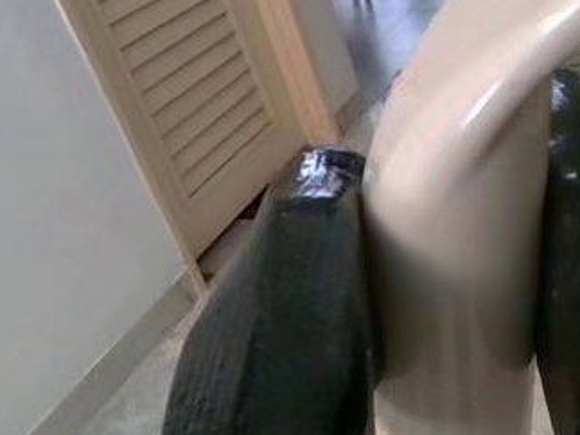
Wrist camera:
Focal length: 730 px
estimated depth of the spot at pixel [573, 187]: 2.8 in
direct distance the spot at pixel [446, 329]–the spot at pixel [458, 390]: 0.4 in
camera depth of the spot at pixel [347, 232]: 2.8 in
